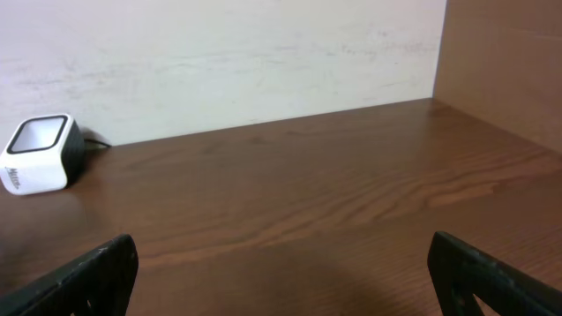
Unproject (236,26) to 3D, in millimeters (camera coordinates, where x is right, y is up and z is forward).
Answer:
(-80, 238, 517)

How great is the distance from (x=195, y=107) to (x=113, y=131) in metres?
0.165

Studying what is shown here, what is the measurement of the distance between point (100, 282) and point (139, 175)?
43.5 cm

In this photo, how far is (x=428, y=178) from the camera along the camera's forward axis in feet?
1.328

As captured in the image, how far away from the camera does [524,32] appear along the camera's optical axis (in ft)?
1.521

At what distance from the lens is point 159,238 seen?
33.7 cm

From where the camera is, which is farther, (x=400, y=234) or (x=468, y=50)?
(x=468, y=50)

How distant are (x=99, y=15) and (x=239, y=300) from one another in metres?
0.492

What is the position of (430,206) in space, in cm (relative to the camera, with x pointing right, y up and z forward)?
(18.4, -6.0, 35.3)

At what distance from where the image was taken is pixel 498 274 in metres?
0.067

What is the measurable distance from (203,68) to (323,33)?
24.2cm

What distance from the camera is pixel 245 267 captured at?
0.961 ft

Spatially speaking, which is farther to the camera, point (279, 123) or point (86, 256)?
point (279, 123)

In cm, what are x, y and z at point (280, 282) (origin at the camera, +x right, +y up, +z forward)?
(-0.1, -12.0, 27.5)

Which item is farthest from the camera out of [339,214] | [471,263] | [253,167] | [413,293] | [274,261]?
[253,167]

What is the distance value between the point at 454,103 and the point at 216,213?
55.7cm

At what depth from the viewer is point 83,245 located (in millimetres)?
337

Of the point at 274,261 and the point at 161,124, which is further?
the point at 161,124

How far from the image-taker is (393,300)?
251mm

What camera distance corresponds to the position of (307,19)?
539mm

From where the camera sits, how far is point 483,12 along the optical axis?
20.51 inches

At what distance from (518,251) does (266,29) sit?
491mm

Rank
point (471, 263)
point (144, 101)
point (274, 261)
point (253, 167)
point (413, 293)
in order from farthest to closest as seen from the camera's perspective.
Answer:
point (144, 101)
point (253, 167)
point (274, 261)
point (413, 293)
point (471, 263)
